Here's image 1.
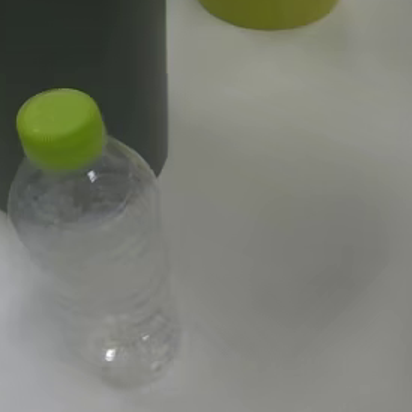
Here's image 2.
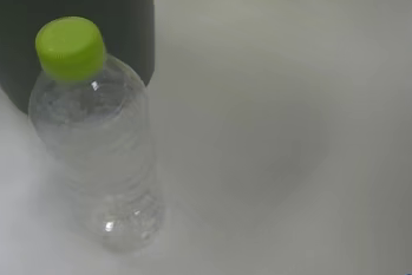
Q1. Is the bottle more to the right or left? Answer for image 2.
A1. left

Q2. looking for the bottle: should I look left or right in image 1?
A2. left

